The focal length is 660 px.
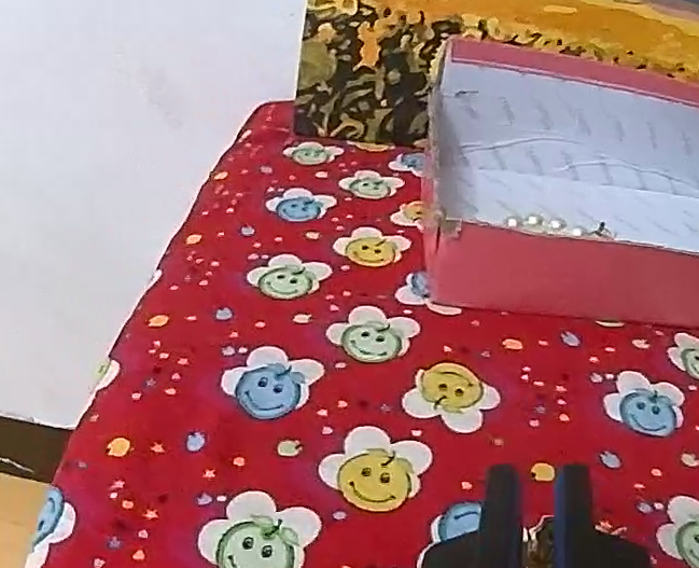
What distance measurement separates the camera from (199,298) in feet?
1.018

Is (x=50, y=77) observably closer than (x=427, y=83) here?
No

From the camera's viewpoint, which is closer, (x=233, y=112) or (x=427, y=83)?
(x=427, y=83)

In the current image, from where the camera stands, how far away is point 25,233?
0.620m

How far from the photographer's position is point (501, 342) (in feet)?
0.971

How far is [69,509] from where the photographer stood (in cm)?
21.4

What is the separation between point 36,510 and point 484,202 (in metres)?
0.775

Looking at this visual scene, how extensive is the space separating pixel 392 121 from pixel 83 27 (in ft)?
0.942

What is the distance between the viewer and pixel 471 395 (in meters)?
0.269

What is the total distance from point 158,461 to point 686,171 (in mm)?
400

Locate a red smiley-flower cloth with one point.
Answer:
[331, 414]

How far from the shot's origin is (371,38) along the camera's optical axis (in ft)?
1.435

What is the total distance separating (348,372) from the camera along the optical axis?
0.275 metres

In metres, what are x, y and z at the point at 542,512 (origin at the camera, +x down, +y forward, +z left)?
(0.083, 0.222, -0.067)

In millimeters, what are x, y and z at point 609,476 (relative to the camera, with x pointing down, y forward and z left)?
(75, 234, -99)

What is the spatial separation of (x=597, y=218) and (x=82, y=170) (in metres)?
0.450

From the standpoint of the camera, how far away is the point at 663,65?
41.6 centimetres

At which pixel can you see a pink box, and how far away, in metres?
(632,274), 0.292 metres

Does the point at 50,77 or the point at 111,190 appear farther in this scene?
the point at 111,190

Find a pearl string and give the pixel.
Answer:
(551, 225)
